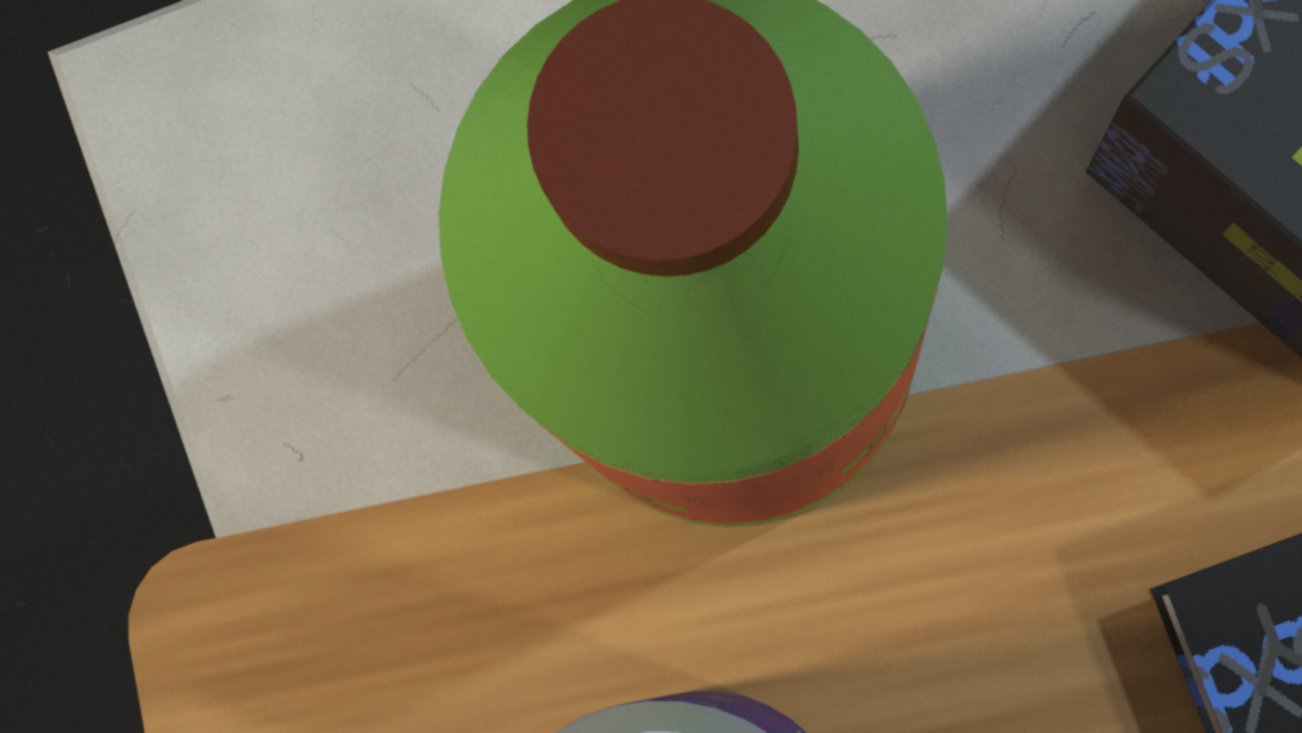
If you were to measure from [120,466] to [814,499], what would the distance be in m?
0.926

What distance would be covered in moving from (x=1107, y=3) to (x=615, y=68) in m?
0.229

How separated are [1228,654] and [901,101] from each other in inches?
6.20

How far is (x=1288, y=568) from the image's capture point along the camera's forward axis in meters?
0.471

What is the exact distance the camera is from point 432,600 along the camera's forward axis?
0.503 metres

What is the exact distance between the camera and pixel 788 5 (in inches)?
14.01

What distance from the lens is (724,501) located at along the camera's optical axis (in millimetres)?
422

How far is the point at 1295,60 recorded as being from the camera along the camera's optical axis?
434mm

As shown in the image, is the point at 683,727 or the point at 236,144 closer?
the point at 683,727

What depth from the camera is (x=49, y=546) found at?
1.352m

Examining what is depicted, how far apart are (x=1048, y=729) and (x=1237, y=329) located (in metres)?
0.082

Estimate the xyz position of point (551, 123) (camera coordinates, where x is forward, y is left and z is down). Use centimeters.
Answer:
(30.0, 1.1, -2.7)

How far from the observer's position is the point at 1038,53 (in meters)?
0.508

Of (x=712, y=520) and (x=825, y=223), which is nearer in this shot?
(x=825, y=223)

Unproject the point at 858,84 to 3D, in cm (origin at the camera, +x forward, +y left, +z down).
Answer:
(34.8, -2.7, -3.6)

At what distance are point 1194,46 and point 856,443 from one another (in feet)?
0.288

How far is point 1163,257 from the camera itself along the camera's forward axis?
1.646 ft

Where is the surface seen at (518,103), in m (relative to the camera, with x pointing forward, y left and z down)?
(0.345, 0.017, -0.034)

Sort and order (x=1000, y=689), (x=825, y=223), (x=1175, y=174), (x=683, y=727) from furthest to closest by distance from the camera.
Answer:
1. (x=1000, y=689)
2. (x=1175, y=174)
3. (x=683, y=727)
4. (x=825, y=223)

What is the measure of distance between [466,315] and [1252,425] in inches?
7.63

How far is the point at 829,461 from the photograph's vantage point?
0.408 metres

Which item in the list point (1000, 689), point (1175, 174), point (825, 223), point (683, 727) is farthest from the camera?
point (1000, 689)
